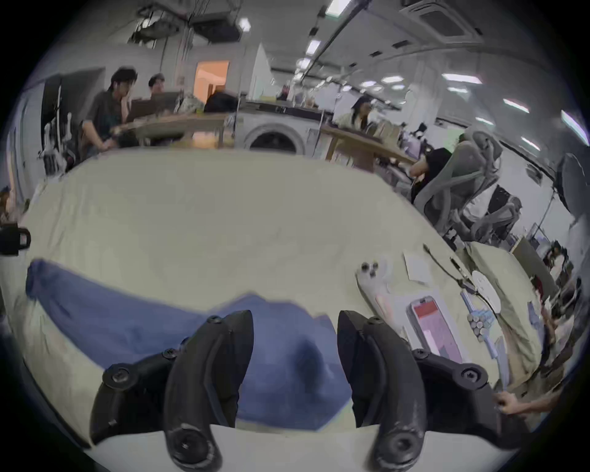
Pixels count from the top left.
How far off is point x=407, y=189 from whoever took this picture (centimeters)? 88 cm
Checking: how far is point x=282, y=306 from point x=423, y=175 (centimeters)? 116 cm
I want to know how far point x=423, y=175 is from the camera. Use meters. 0.87 m
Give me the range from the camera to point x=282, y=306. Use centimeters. 22 cm
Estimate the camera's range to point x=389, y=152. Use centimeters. 114 cm
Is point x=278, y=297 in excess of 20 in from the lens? no
